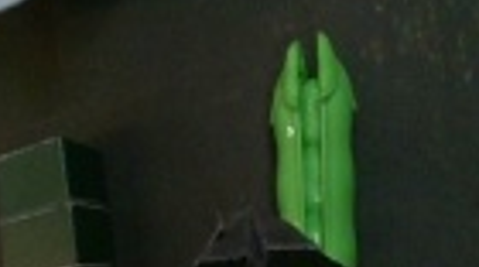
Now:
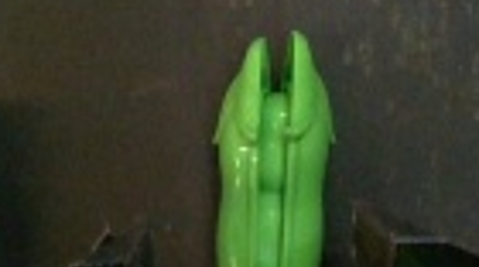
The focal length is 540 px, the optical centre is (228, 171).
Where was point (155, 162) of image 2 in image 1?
[230, 152]
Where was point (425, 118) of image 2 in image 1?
[427, 86]
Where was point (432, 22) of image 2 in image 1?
[424, 17]
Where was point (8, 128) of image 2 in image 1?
[126, 145]
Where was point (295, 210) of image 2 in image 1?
[330, 155]
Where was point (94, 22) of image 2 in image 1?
[182, 62]
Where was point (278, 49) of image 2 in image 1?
[312, 57]
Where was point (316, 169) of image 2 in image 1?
[342, 124]
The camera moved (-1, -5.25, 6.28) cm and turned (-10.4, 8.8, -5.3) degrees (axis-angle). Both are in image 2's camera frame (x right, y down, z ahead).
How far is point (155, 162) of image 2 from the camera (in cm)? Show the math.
In image 1: (230, 152)
Lens distortion: small
Without the rotation = (230, 152) rotated by (10.4, -8.8, 5.3) degrees = (152, 48)
Shift in y = 48 − 162 = -114 px
Pixels from centre = 48 − 171 = -123 px
Depth = (focal length × move down − pixels from centre × move ahead) / shift = (540 × (-5.25) − (-123) × 6.28) / (-114) = (-2835 − (-772.44)) / (-114) = -2062.56 / (-114) = 18.1 cm
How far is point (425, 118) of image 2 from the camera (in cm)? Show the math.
In image 1: (427, 86)
Lens distortion: small, but non-square pixels can throw off triangulation
Estimated depth ≈ 18.0 cm
